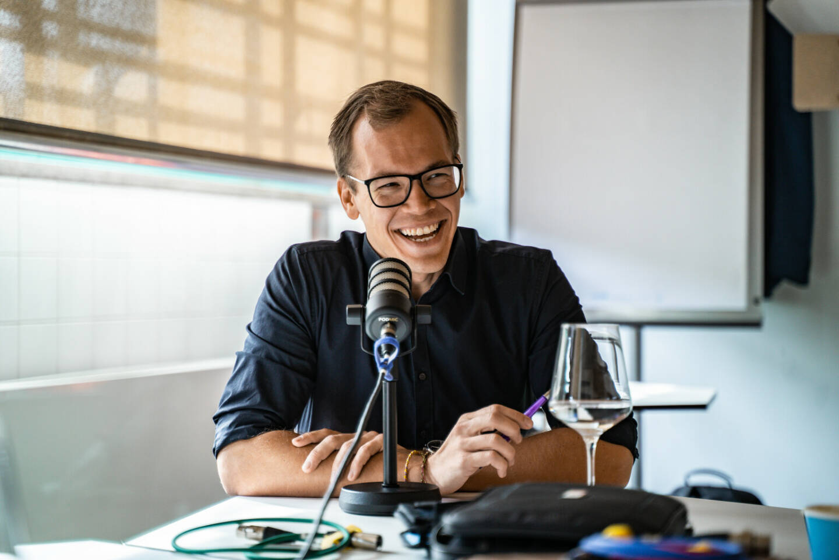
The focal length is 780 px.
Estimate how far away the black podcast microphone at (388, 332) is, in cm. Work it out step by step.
Edges: (390, 257), (388, 516)
Physical size across the view ≈ 39.0 cm
Size in pixels = √((390 − 388)² + (516 − 257)²) = 259 px
Distance = focal length × physical size ÷ size in pixels = 780 × 39.0 ÷ 259 = 117.5 cm
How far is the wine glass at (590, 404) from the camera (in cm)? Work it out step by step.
Edges: (590, 323), (590, 485)
Physical size across the view ≈ 21.1 cm
Size in pixels = 485 − 323 = 162 px
Distance = focal length × physical size ÷ size in pixels = 780 × 21.1 ÷ 162 = 101.6 cm
